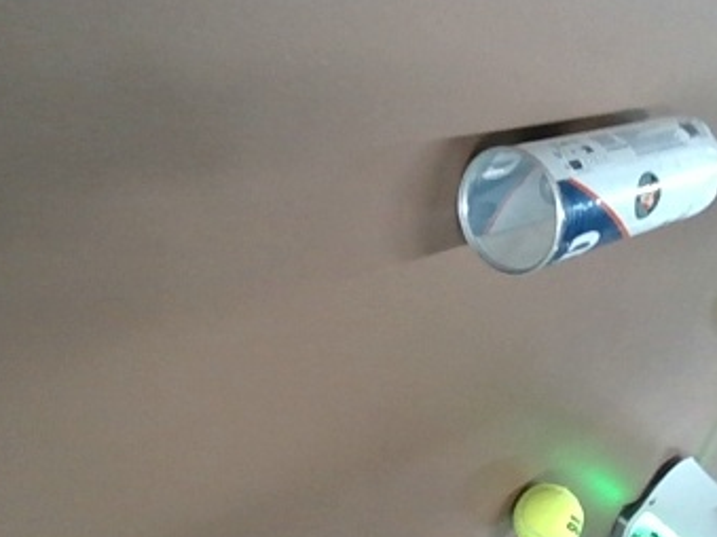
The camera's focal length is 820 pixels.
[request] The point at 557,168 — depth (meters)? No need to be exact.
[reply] 0.46 meters
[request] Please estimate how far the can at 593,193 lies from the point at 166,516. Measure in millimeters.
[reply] 302 millimeters
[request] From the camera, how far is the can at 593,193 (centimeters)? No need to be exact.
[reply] 47 centimeters
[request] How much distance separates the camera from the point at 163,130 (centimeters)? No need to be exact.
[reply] 35 centimeters
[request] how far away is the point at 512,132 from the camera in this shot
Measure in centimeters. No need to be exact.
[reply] 51 centimeters
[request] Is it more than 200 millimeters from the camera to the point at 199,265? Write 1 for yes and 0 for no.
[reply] 1
